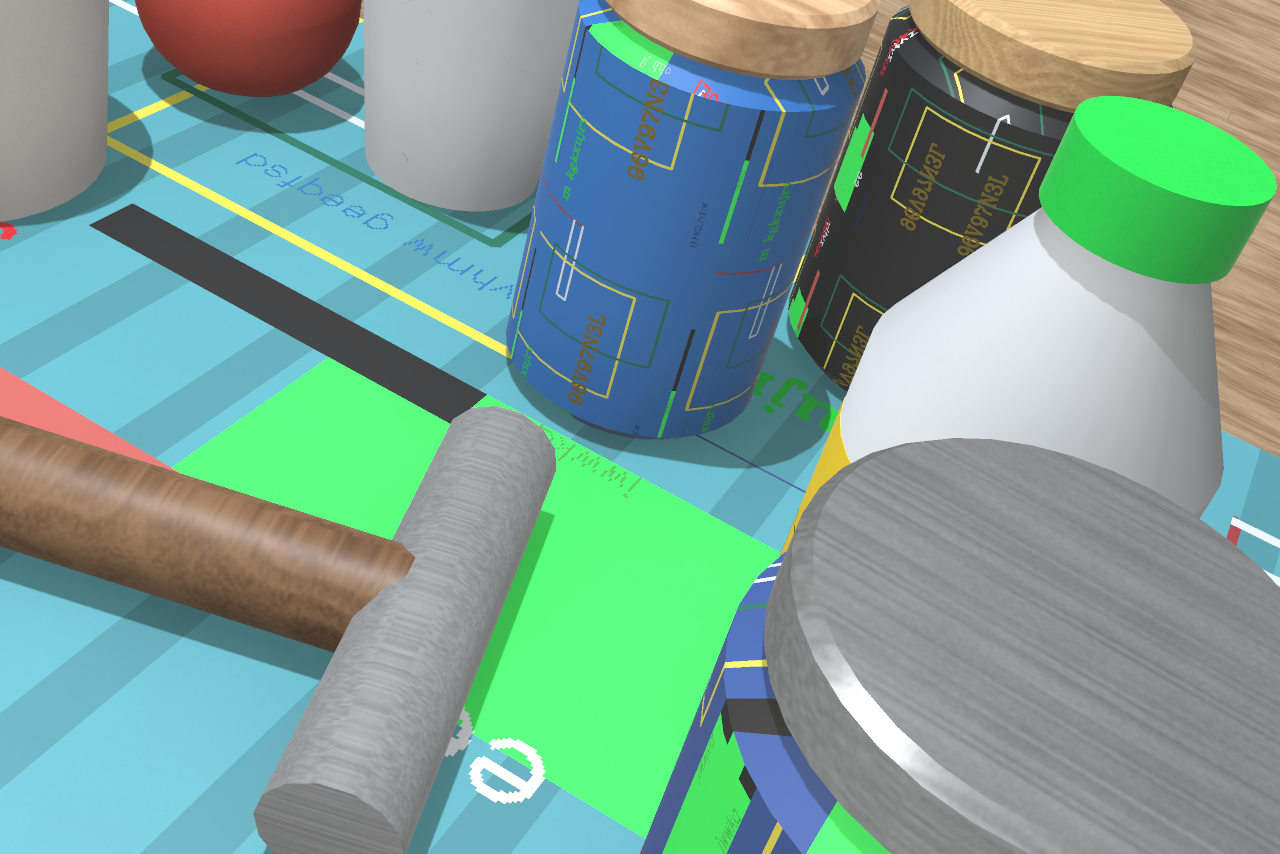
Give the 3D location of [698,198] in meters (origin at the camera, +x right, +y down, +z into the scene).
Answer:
(0.013, -0.050, 0.327)

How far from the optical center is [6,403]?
13.16 inches

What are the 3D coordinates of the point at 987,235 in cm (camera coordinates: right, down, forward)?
(8.6, -4.8, 36.8)

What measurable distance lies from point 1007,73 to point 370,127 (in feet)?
0.620

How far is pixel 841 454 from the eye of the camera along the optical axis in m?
0.243

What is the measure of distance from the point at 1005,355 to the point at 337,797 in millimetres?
130

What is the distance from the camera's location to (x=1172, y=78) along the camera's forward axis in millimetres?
354

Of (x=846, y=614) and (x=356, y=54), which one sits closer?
(x=846, y=614)

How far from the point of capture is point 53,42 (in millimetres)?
366

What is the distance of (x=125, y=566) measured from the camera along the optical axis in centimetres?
28.7

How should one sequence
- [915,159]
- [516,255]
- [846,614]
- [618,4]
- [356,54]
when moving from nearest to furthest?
[846,614]
[618,4]
[915,159]
[516,255]
[356,54]

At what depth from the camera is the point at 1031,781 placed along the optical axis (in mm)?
153

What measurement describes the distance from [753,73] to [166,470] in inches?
5.74

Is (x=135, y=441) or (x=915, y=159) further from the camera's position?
(x=915, y=159)

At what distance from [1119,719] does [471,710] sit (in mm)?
163

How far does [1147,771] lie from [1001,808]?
0.020 m

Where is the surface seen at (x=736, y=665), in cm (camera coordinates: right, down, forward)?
(1.2, 2.9, 18.2)

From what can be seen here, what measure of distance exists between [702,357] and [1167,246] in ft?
0.534

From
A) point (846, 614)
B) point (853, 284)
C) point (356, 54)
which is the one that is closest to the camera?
point (846, 614)

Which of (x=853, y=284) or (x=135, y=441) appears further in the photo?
(x=853, y=284)

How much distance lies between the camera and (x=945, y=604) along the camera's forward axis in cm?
17.1

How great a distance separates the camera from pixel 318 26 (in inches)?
17.13

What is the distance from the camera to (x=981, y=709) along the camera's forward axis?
0.522ft
